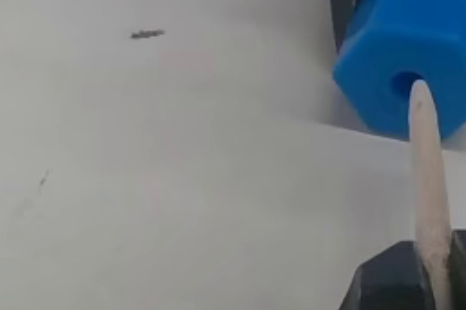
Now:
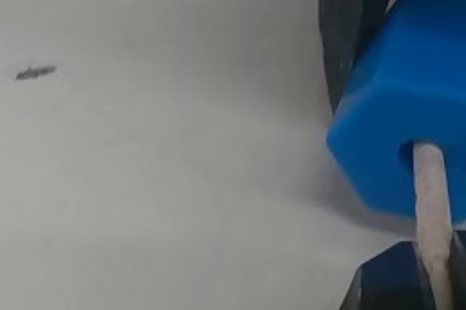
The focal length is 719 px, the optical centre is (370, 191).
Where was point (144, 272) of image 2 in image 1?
[241, 184]
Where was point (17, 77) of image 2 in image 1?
[132, 36]
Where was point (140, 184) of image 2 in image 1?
[238, 118]
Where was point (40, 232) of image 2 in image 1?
[152, 150]
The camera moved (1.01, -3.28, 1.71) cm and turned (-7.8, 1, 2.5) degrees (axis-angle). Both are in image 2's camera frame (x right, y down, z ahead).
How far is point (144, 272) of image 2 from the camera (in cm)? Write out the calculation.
In image 1: (241, 184)
Lens distortion: small
With the camera's turn undone = (241, 184) rotated by (7.8, -1, -2.5) degrees = (224, 91)
Shift in y = 91 - 272 = -181 px
Pixels from centre = 91 - 191 = -100 px
Depth = (focal length · move down - pixels from centre · move ahead) / shift = (719 · (-3.28) - (-100) · 1.71) / (-181) = (-2358.32 - (-171)) / (-181) = -2187.32 / (-181) = 12.1 cm
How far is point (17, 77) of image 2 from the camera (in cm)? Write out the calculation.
In image 1: (132, 36)
Lens distortion: small
With the camera's turn undone = (132, 36) rotated by (7.8, -1, -2.5) degrees = (99, -60)
Shift in y = -60 - 77 = -137 px
Pixels from centre = -60 - 191 = -251 px
Depth = (focal length · move down - pixels from centre · move ahead) / shift = (719 · (-3.28) - (-251) · 1.71) / (-137) = (-2358.32 - (-429.21)) / (-137) = -1929.11 / (-137) = 14.1 cm
